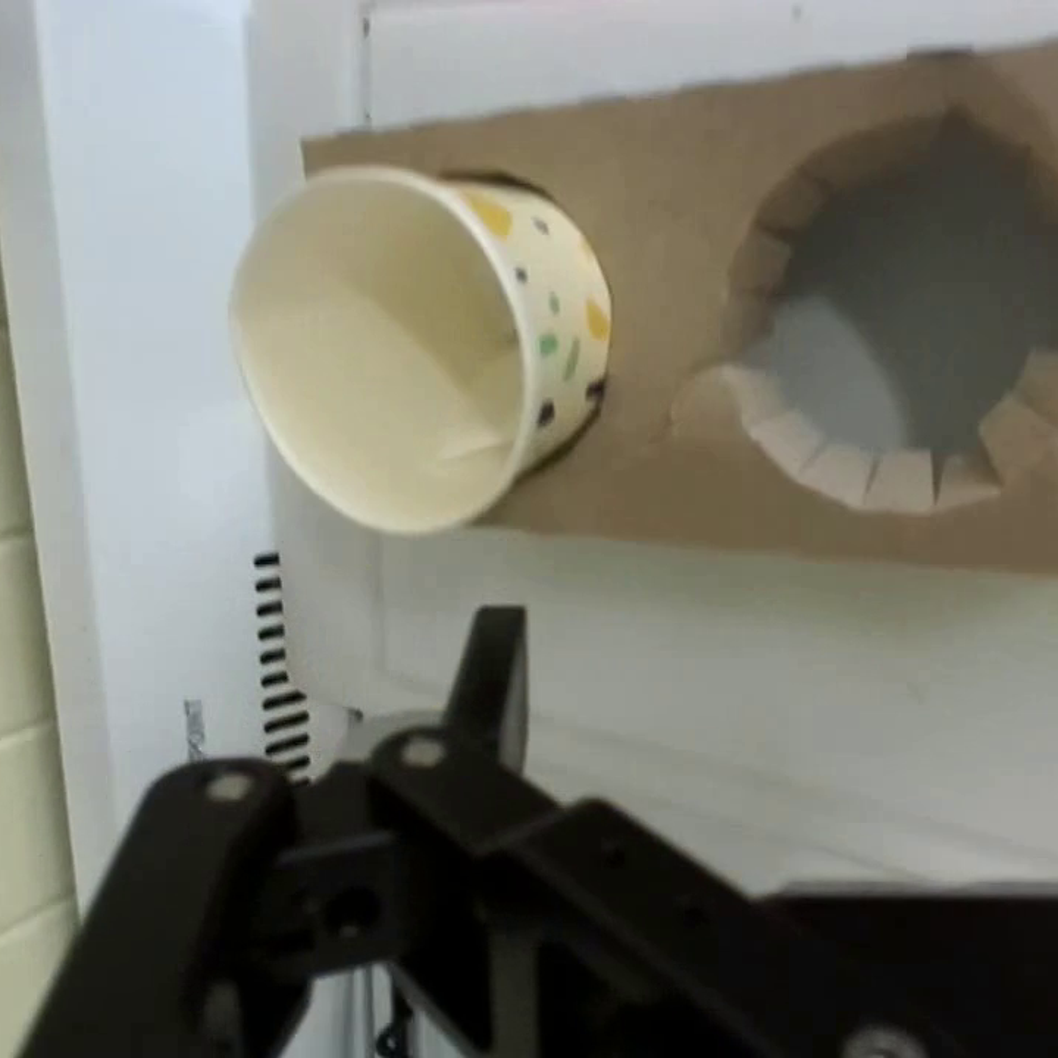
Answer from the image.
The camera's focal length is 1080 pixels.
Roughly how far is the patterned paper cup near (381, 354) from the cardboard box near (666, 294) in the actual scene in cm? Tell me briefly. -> Around 8.2 centimeters.
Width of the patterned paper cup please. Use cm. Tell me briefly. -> roughly 9.5 centimeters
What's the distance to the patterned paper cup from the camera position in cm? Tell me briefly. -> Depth: 28.9 centimeters.
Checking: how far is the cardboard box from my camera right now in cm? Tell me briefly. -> Approximately 25.6 centimeters.
